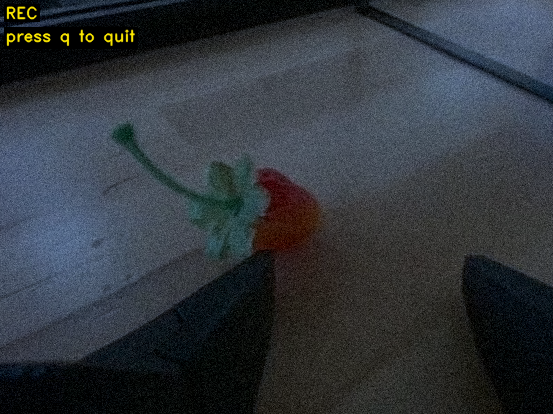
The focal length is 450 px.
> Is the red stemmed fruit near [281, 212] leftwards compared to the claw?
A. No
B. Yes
B. Yes
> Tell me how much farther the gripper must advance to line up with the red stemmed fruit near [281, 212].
1.4cm
